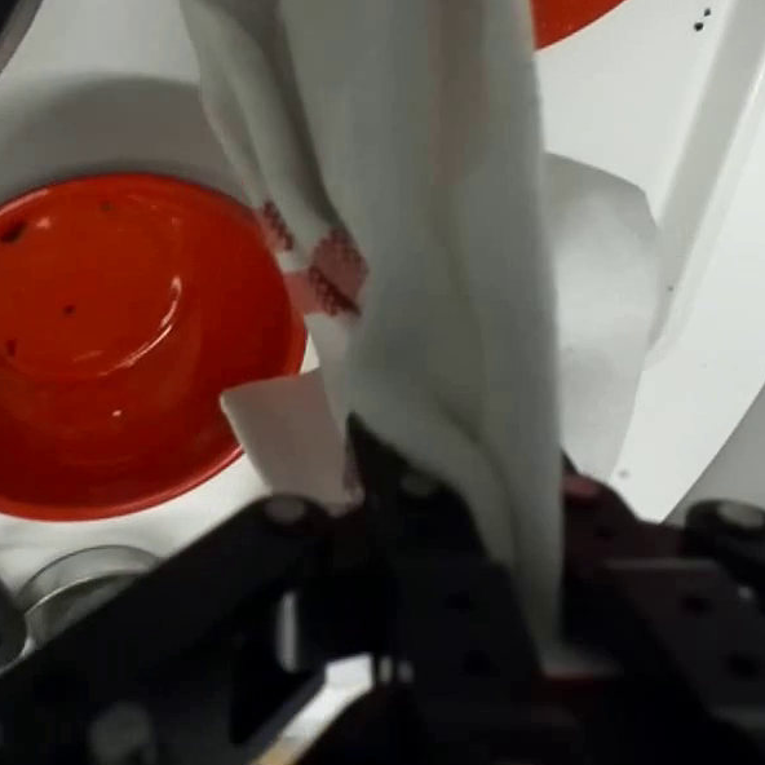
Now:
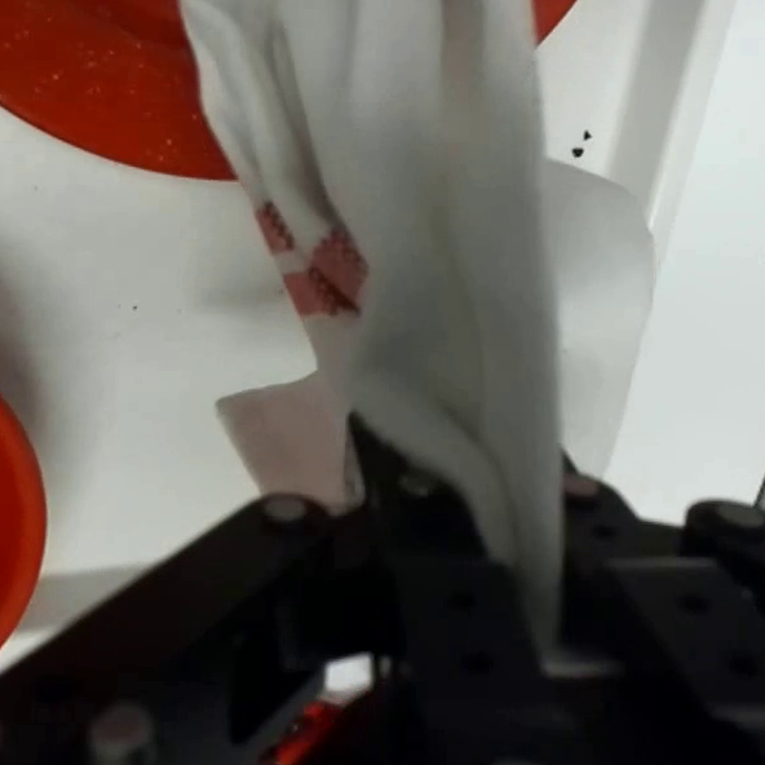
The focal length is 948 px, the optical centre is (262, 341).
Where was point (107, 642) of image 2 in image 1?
on the gripper
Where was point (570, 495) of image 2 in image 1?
on the gripper
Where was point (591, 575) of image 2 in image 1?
on the gripper
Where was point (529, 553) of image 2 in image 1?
on the gripper
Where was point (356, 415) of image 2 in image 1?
on the gripper
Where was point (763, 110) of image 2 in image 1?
out of view
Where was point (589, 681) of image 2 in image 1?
on the gripper
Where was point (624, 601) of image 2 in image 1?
on the gripper
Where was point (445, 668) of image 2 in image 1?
on the gripper
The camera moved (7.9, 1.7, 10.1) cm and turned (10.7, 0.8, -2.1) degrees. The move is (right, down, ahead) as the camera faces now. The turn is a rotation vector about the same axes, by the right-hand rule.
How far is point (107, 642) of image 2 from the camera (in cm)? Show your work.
In image 1: it moves with the camera, so can't triangulate
Depth ≈ 9.5 cm
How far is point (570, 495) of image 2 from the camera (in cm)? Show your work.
In image 1: it moves with the camera, so can't triangulate
Depth ≈ 12.8 cm
